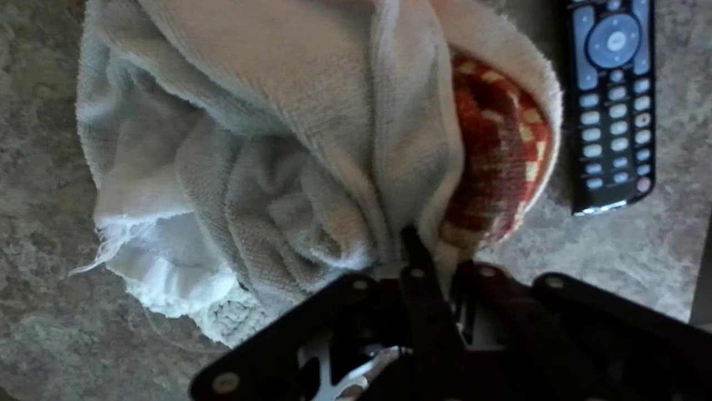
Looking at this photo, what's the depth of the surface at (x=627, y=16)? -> 20.1 centimeters.
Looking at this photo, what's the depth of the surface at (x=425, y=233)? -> 14.4 centimeters.
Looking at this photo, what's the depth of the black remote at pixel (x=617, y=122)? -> 22.1 centimeters.
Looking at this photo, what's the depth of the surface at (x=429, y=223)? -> 14.2 centimeters.
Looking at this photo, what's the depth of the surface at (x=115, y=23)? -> 17.4 centimeters.
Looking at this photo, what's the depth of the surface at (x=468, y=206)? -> 13.7 centimeters.
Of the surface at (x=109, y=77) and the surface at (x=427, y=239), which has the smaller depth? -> The surface at (x=427, y=239).
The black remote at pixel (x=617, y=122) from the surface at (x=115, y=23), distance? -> 25.0 centimeters.
